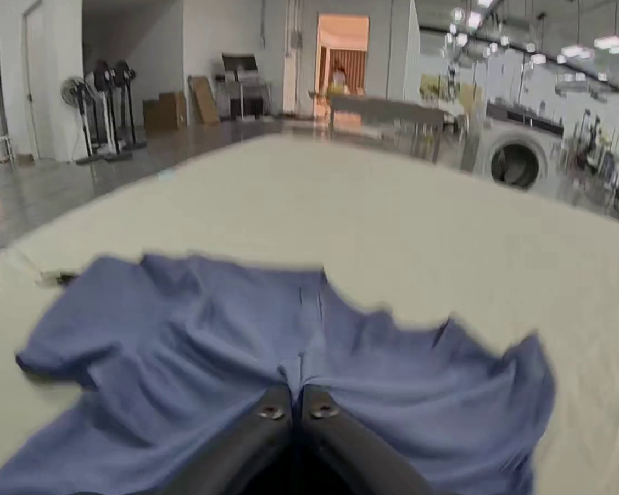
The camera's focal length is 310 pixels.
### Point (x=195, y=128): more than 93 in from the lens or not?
Yes.

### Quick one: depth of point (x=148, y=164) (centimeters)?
287.8 cm or so.

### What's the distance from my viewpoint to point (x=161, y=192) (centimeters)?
The camera is 57.8 cm from point (x=161, y=192).

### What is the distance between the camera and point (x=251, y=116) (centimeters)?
I'd estimate 560.1 cm.

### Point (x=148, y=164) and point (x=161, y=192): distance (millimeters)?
Estimated: 2782 mm.

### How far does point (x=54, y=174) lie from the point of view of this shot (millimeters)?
Estimated at 2736 mm.

